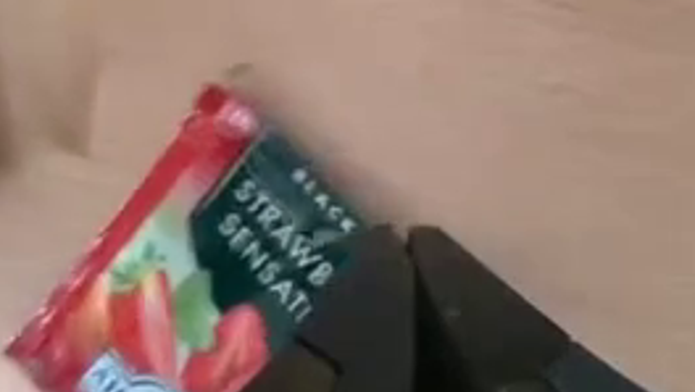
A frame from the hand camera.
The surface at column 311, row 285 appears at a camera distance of 0.145 m.
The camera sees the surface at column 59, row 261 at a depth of 0.167 m.
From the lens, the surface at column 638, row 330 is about 0.134 m away.
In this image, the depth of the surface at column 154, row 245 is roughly 0.157 m.
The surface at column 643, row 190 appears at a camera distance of 0.129 m.
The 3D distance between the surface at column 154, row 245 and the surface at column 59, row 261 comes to 0.023 m.
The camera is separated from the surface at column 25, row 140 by 0.163 m.
